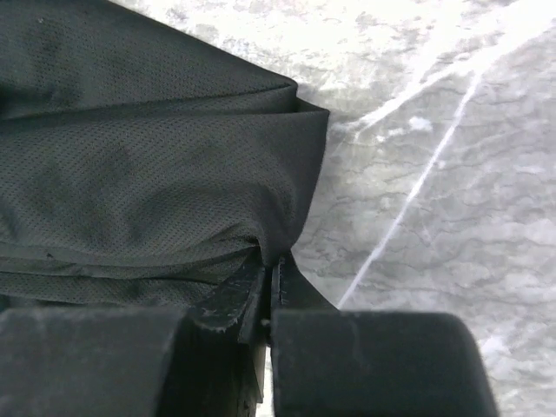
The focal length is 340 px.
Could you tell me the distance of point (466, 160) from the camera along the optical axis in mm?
136

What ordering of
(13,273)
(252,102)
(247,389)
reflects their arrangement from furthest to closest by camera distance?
1. (13,273)
2. (252,102)
3. (247,389)

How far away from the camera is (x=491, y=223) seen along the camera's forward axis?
14.1 cm

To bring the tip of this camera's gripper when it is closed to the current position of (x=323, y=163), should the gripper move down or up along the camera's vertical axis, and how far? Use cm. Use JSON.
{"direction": "up", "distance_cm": 3.6}

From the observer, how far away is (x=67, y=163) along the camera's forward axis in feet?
0.454

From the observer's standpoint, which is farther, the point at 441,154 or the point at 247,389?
the point at 441,154

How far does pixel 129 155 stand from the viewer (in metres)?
0.136

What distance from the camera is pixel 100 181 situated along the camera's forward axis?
14.0cm

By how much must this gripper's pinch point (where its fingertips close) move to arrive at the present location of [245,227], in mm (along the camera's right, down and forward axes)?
(-10, -10, -14)

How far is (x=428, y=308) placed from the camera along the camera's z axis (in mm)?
154

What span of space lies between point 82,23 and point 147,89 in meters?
0.035

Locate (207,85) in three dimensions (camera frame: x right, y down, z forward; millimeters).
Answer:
(-31, -48, 134)

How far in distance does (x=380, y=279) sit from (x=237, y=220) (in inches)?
2.76

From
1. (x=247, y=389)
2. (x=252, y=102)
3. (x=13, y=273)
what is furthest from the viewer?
(x=13, y=273)

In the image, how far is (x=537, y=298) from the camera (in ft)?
0.482

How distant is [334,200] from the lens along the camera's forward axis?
0.480ft

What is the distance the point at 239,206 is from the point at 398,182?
6.6 cm

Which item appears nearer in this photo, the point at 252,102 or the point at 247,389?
the point at 247,389

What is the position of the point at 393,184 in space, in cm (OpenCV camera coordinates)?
(4.5, -0.9, 14.2)

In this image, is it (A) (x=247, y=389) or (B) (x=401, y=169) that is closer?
(A) (x=247, y=389)

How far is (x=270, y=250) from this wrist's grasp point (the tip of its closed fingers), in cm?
2.5

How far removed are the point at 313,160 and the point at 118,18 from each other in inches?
3.72

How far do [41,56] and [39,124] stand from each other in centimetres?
2.8

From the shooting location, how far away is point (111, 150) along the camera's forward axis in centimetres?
13.6

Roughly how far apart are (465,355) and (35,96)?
0.178 metres

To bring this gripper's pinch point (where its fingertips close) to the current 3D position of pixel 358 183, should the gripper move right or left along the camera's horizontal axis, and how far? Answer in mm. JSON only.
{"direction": "right", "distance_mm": 36}

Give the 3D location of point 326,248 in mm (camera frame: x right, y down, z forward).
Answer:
(18, 19, 153)
